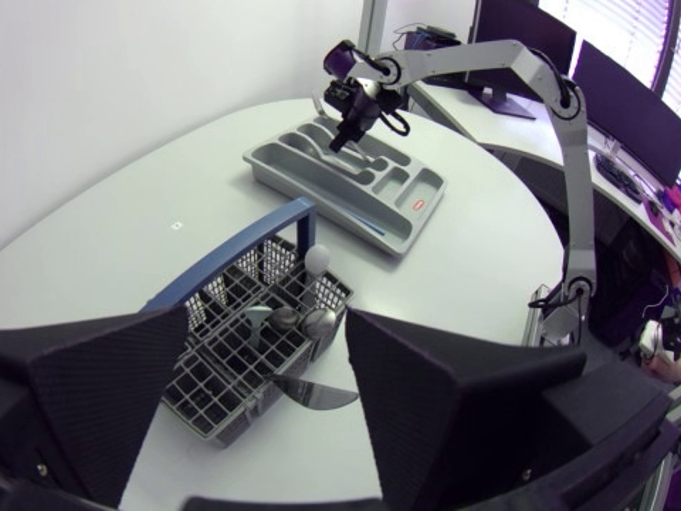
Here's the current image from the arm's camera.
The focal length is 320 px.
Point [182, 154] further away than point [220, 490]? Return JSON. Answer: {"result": true}
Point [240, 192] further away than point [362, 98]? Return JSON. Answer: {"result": true}
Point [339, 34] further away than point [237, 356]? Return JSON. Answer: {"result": true}
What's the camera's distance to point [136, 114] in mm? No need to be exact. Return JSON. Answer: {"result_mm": 572}
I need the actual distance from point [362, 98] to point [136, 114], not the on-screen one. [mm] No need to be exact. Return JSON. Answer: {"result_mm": 512}
